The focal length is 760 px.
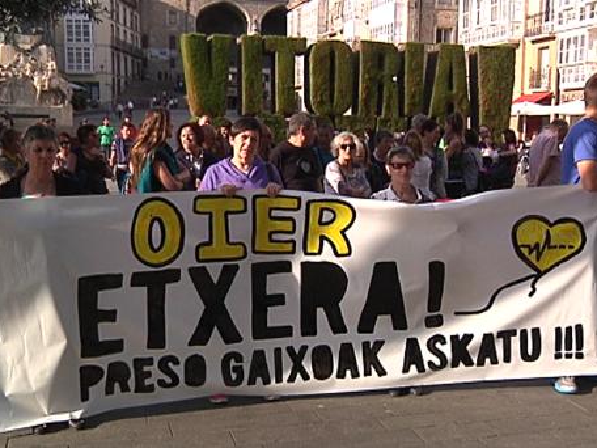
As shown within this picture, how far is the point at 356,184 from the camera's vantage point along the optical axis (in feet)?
18.8

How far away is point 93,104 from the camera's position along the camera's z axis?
70744 millimetres

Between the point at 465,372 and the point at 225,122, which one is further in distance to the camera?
the point at 225,122

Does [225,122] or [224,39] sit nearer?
[225,122]

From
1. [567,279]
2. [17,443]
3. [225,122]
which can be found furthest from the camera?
[225,122]

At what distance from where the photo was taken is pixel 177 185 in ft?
17.3

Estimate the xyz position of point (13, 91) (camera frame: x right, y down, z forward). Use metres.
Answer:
(-12.62, -5.89, 33.73)

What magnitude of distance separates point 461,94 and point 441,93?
0.53m

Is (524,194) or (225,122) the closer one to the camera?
(524,194)

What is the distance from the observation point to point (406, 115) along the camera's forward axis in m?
20.4

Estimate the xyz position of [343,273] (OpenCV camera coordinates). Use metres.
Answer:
(0.27, 0.29, 4.50)

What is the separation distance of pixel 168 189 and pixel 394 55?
1595 cm

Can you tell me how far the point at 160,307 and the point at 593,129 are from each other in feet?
9.23

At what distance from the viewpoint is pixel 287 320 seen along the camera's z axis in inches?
176

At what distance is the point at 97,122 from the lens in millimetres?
52222

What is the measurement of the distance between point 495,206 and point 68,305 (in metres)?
2.58

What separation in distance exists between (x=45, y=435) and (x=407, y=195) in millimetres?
2564

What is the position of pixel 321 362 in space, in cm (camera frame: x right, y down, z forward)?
(14, 82, 451)

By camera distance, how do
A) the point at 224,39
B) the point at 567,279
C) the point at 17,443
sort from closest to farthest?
1. the point at 17,443
2. the point at 567,279
3. the point at 224,39

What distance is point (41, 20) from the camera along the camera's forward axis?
14123mm

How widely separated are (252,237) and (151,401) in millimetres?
1091

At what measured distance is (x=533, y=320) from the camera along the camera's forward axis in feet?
15.5

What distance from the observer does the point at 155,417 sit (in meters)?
4.36
